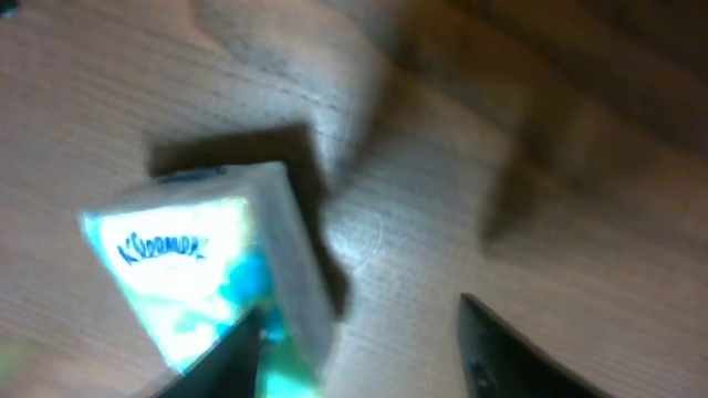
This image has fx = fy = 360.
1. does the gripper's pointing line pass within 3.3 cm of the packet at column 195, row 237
No.
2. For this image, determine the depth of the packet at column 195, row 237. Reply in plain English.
Close to 8.5 cm.
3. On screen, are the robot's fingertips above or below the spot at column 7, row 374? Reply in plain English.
The robot's fingertips appear above the spot at column 7, row 374 in the shot.
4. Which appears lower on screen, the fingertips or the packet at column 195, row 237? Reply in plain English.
In the image, the fingertips appear lower than the packet at column 195, row 237.
